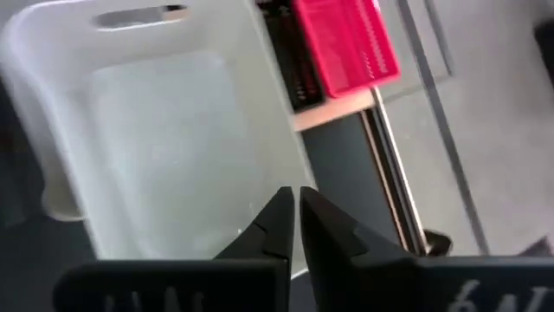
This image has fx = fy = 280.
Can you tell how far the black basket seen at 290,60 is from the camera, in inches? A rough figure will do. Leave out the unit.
15
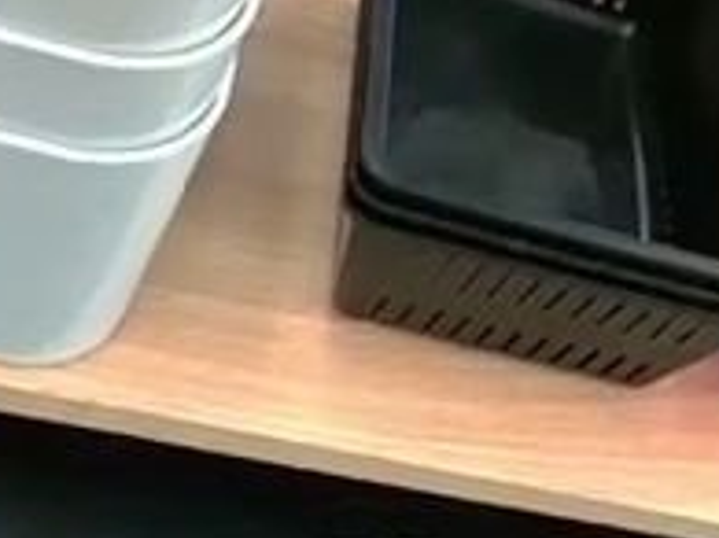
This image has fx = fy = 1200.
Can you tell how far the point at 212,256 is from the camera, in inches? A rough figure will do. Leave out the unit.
12
